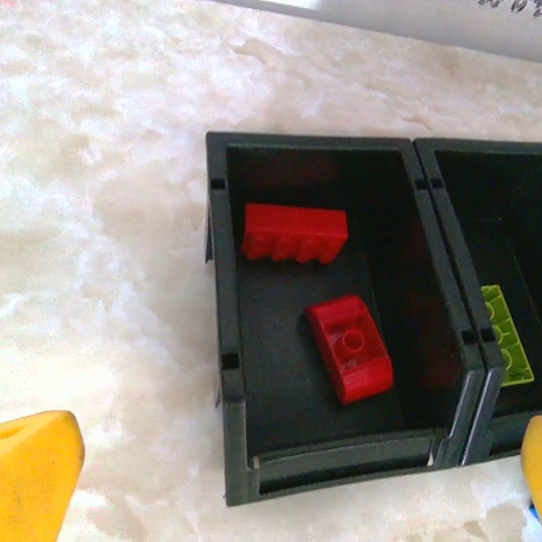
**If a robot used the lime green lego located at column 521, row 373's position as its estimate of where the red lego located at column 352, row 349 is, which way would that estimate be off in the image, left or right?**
right

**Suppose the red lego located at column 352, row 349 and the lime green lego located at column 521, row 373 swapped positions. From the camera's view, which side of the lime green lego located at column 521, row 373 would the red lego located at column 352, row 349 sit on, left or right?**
right

